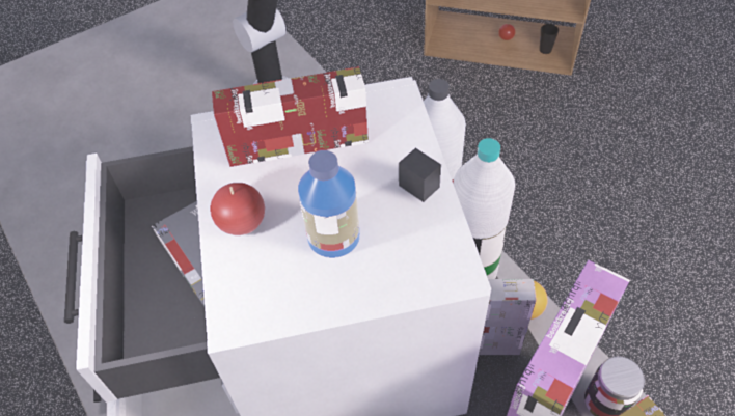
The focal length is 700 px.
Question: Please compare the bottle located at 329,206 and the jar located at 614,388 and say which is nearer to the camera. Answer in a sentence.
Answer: Between the jar located at 614,388 and the bottle located at 329,206, the nearer to the camera turns out to be the bottle.

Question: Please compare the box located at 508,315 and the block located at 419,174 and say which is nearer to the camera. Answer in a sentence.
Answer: Between the block located at 419,174 and the box located at 508,315, the nearer to the camera turns out to be the block.

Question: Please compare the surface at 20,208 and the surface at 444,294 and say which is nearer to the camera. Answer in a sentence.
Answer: Between the surface at 444,294 and the surface at 20,208, the nearer to the camera turns out to be the surface at 444,294.

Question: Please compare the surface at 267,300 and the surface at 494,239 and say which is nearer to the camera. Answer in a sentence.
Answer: Between the surface at 494,239 and the surface at 267,300, the nearer to the camera turns out to be the surface at 267,300.

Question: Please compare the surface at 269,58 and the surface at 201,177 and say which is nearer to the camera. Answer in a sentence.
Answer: Between the surface at 201,177 and the surface at 269,58, the nearer to the camera turns out to be the surface at 201,177.

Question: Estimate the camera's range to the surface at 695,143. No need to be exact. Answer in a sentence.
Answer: As far as I can tell, the surface at 695,143 is 2358 millimeters from the camera.

